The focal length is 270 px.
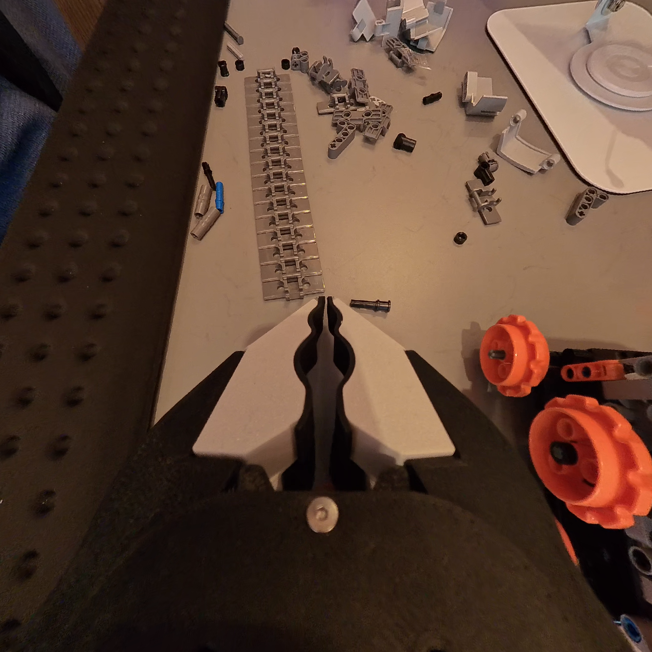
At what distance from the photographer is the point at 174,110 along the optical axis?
0.632 feet

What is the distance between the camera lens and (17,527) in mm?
113

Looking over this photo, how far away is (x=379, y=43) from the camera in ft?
0.828

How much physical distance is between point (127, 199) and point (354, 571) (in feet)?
0.692

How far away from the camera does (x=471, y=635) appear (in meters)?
0.037

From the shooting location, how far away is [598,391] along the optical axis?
114 mm

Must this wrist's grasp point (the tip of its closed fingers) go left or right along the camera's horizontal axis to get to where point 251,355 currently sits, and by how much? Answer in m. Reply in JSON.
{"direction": "left", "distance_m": 0.026}

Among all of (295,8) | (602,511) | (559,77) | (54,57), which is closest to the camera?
(602,511)

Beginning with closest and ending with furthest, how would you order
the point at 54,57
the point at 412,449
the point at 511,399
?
the point at 412,449 → the point at 511,399 → the point at 54,57

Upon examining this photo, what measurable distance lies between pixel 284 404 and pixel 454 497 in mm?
44

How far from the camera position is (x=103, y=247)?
0.512 ft

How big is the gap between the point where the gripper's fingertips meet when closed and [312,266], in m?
0.036

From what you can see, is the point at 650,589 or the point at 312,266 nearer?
the point at 650,589

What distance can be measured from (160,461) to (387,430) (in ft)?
0.175

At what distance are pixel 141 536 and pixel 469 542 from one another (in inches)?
2.27

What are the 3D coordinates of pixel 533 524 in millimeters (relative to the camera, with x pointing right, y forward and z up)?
(39, 52, -38)

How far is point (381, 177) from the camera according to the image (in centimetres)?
20.3

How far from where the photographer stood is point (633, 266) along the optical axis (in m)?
0.183

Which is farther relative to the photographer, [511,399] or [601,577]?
[511,399]

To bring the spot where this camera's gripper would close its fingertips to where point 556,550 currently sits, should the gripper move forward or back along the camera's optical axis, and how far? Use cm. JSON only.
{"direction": "back", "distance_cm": 10.4}

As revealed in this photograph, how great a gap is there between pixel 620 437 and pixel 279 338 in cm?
11.0

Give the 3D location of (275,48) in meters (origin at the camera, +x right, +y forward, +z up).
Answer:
(-0.046, 0.247, 0.251)

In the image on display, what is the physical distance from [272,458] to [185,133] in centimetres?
22.6

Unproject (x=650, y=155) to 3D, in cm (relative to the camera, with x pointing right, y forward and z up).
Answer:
(24.9, 21.0, 13.1)

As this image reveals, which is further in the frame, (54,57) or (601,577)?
(54,57)

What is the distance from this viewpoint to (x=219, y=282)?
0.174 m

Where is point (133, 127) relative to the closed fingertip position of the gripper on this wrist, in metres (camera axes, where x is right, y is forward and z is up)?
(-0.131, 0.032, 0.120)
